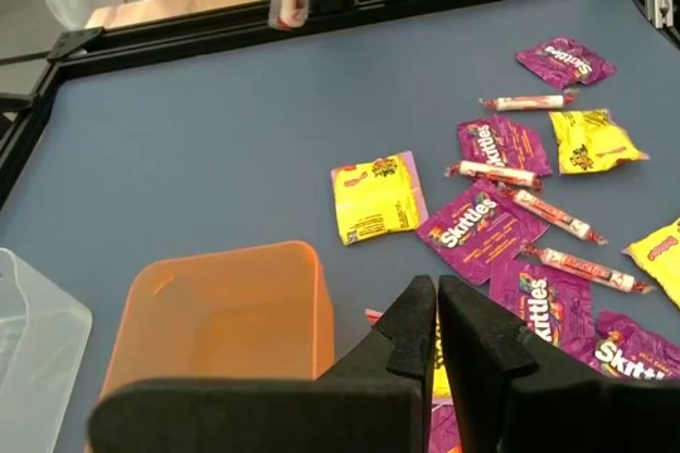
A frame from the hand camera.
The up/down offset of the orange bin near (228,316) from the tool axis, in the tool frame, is 11.6 cm down.
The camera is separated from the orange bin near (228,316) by 31.7 cm.
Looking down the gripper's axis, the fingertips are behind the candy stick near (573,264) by 17.8 cm.
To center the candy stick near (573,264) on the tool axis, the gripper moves 11.9 cm to the right and 7.1 cm down.
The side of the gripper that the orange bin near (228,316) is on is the left.
